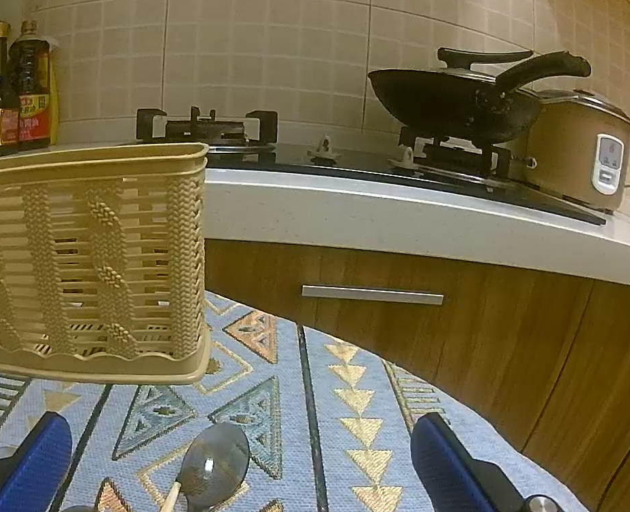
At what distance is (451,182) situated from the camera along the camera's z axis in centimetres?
50.5

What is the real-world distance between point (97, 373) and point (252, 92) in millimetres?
766

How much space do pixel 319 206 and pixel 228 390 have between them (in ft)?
0.569

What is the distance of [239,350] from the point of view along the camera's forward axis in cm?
29.9

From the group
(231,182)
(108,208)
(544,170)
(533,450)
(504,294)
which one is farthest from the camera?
(544,170)

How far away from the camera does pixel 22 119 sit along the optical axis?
641mm

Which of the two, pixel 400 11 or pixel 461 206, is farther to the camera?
pixel 400 11

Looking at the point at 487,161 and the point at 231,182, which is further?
the point at 487,161

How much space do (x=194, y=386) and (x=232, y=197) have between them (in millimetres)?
163

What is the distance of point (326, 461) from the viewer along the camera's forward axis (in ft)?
0.676

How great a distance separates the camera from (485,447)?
225mm

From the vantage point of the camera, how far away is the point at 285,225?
1.176 ft

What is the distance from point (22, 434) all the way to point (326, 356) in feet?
0.709

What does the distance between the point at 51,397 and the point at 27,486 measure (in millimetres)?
195

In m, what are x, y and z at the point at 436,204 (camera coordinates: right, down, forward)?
(0.111, -0.048, 0.368)

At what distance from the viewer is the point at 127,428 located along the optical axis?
0.208m

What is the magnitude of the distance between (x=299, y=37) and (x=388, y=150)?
0.326 meters

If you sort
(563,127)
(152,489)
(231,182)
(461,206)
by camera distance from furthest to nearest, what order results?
(563,127), (461,206), (231,182), (152,489)

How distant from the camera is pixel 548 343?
45.9 centimetres

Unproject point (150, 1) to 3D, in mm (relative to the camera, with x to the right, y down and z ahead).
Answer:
(-336, -589, 765)

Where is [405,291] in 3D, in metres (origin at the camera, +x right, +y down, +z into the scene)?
(0.089, 0.033, 0.404)

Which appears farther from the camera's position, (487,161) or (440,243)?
(487,161)

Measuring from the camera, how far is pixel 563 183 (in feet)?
2.602
